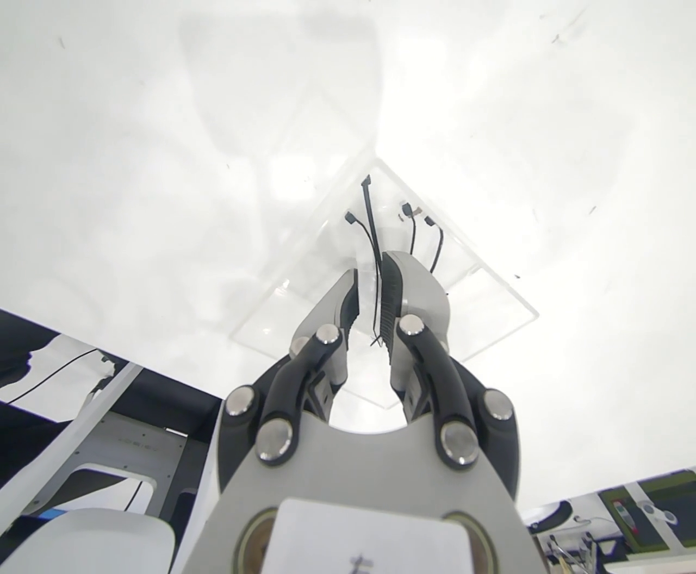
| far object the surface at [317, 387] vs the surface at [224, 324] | the surface at [224, 324] |
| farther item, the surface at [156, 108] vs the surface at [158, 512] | the surface at [158, 512] |
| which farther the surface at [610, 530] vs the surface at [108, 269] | the surface at [610, 530] |
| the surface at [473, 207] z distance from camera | 11.8 centimetres |
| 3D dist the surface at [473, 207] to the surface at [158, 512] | 72.7 centimetres |
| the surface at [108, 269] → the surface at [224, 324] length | 6.3 centimetres |
